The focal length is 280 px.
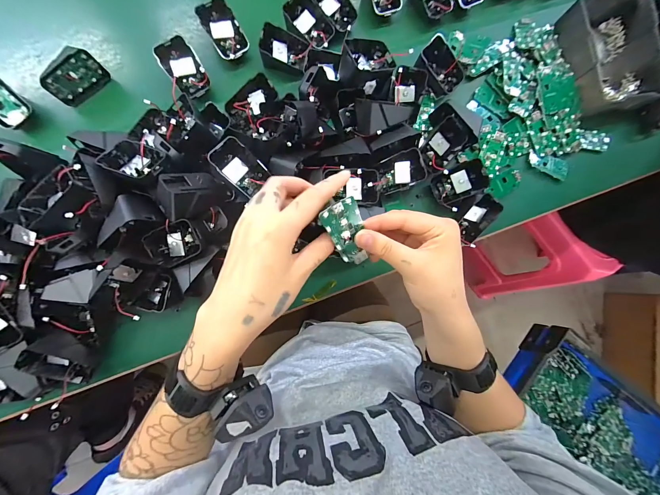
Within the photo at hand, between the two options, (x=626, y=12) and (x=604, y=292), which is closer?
(x=626, y=12)

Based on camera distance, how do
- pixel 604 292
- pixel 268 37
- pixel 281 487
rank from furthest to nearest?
1. pixel 604 292
2. pixel 268 37
3. pixel 281 487

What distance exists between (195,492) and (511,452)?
292mm

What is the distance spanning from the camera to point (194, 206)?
31.8 centimetres

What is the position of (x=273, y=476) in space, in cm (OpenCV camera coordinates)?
(-4.3, 17.5, 21.3)

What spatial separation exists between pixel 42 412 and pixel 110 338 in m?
0.283

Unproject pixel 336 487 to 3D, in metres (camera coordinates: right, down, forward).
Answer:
(0.005, 0.175, 0.203)

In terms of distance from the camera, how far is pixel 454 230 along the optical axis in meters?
0.244

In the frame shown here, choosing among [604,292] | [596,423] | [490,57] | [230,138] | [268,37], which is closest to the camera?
[230,138]

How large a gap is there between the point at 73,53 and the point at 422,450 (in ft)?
1.874

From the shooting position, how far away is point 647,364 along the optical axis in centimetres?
98.4

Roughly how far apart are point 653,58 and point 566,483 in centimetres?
59.1

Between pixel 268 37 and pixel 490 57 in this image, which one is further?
pixel 490 57

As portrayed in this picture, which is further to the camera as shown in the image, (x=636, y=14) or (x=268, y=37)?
(x=636, y=14)

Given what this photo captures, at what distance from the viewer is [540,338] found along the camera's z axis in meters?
0.597

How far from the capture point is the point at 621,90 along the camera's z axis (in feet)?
1.453

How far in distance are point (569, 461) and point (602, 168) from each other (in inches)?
15.95

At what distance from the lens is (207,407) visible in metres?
0.244

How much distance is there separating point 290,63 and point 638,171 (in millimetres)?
542

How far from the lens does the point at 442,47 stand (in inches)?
14.87

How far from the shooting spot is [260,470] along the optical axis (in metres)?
0.216

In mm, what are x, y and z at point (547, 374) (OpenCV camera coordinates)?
(475, 277, 608)

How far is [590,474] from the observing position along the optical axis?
22.6 cm
